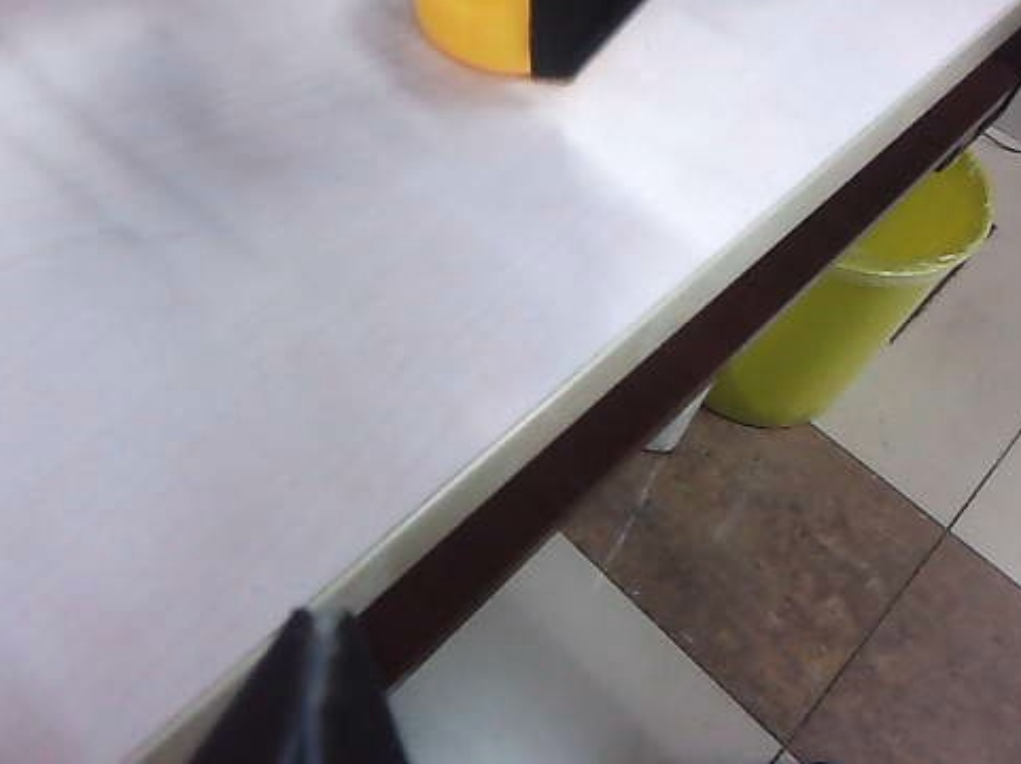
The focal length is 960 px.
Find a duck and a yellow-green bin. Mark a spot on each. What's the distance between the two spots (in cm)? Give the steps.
Duck: at (472, 5), depth: about 24.3 cm
Yellow-green bin: at (860, 298), depth: about 85.3 cm
Offset in the image plane: about 38.7 cm
Depth offset = 85.3 - 24.3 = 61.0 cm
Total distance = sqrt(offset in the image plane^2 + depth offset^2) = sqrt(38.7^2 + 61.0^2) = 72.2 cm
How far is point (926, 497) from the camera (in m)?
0.990
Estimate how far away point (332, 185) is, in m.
0.224
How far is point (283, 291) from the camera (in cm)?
20.4
